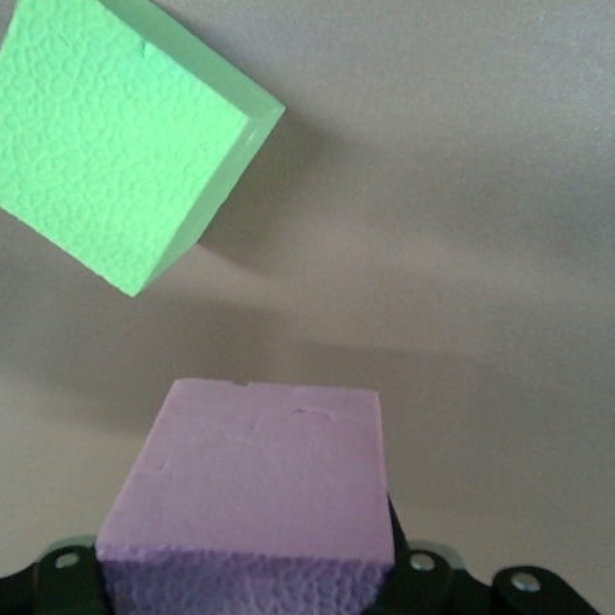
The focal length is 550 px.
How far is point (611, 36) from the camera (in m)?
0.170
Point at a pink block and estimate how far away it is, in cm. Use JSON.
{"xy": [244, 540], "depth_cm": 10.9}
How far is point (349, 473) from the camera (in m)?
0.129
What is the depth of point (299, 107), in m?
0.187
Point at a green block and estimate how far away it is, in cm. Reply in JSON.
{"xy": [114, 130], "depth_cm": 13.8}
